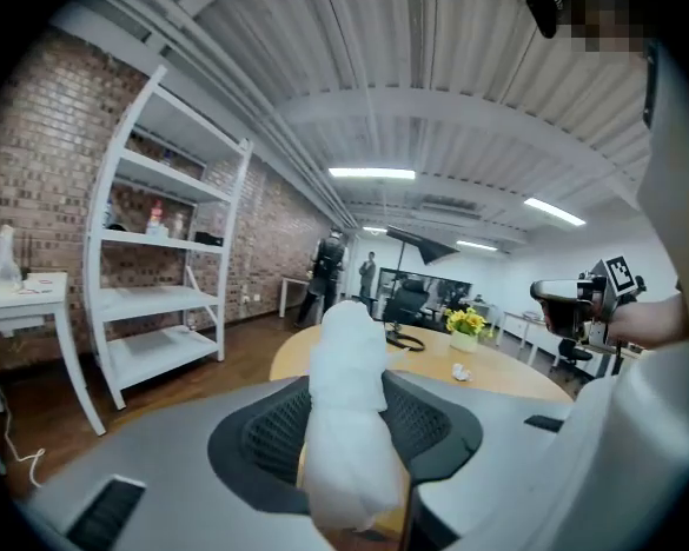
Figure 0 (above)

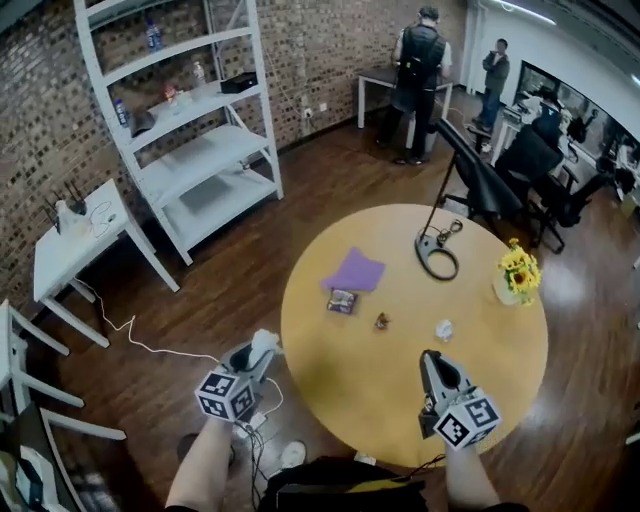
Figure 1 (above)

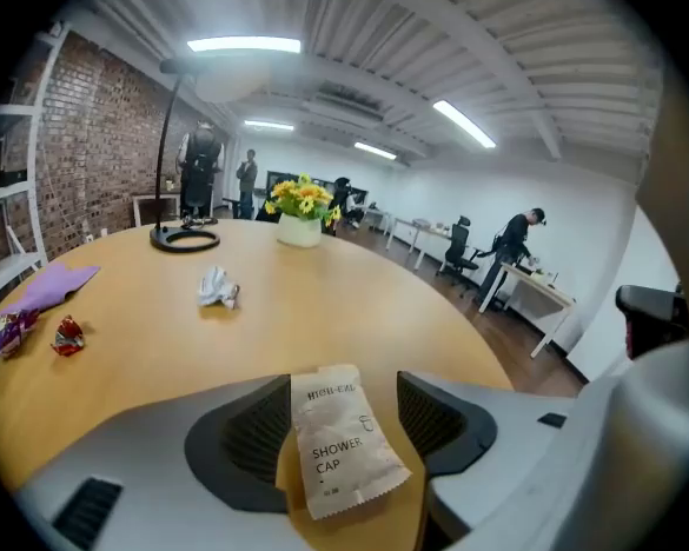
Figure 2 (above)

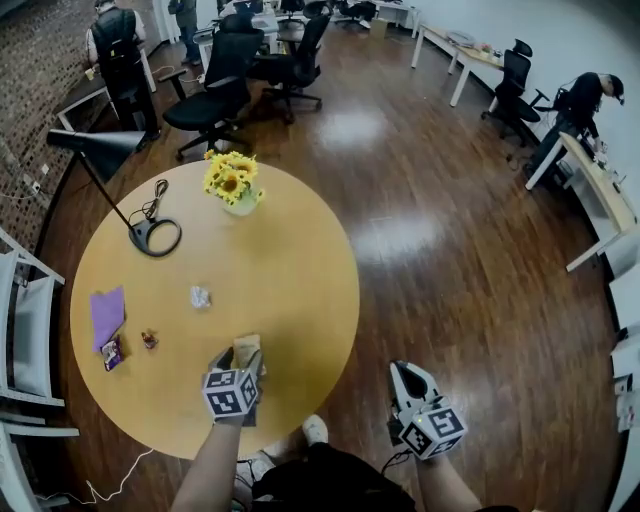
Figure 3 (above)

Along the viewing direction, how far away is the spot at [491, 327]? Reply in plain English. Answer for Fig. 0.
The depth is 14.6ft.
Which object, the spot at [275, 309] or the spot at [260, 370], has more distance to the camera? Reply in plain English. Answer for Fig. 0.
The spot at [275, 309] is deeper.
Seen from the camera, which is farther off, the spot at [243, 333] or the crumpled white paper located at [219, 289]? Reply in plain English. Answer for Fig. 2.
The crumpled white paper located at [219, 289], it's more distant.
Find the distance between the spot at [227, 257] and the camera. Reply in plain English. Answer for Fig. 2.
Approximately 1.1ft.
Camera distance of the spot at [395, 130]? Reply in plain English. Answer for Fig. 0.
Maybe 6.5ft.
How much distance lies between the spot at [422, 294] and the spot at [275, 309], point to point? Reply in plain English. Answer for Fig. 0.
I get 8.1ft.
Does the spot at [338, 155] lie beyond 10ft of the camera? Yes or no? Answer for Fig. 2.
Yes.
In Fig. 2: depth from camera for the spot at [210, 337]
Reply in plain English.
The camera is 0.5ft from the spot at [210, 337].
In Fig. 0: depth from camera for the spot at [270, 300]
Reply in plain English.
It's about 9.6ft away.
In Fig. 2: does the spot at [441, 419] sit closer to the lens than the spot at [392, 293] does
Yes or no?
Yes.
